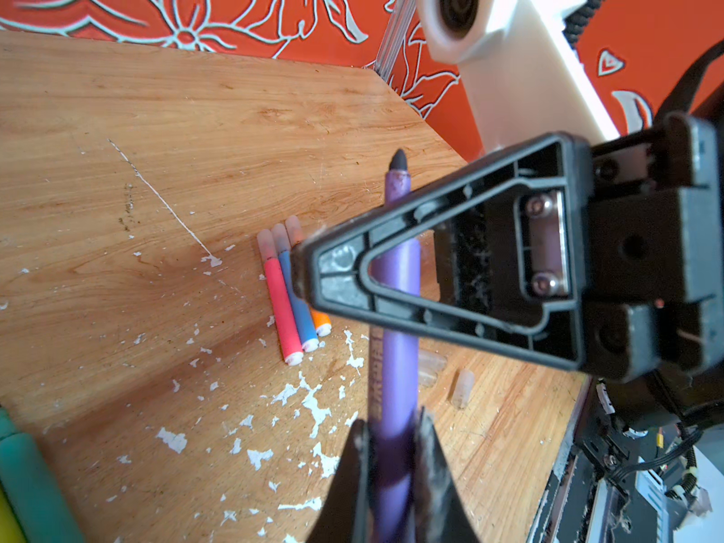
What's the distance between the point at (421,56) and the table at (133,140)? 25.3in.
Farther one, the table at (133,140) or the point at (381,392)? The table at (133,140).
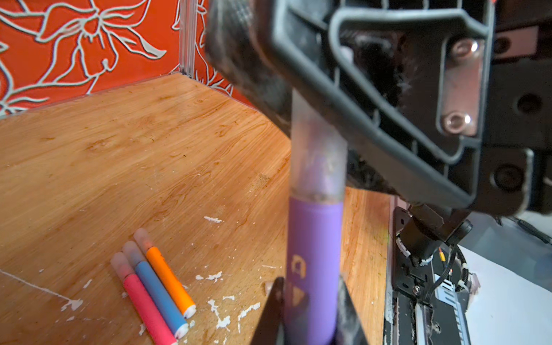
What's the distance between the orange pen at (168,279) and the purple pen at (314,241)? 12.3in.
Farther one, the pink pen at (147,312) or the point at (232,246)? The point at (232,246).
